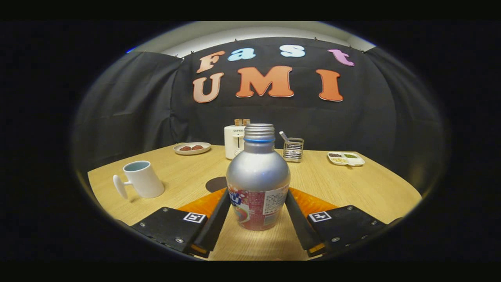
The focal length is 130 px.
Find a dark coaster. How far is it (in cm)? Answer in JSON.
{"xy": [216, 183], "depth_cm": 30.4}
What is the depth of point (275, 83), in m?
0.69
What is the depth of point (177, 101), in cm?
87.6
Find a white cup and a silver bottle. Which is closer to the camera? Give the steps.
White cup: at (150, 187), depth ~ 18.3 cm
Silver bottle: at (258, 173), depth ~ 10.5 cm
Compare the depths: 10.5 < 18.3
Closer to the camera: silver bottle
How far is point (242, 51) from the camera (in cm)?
66.2
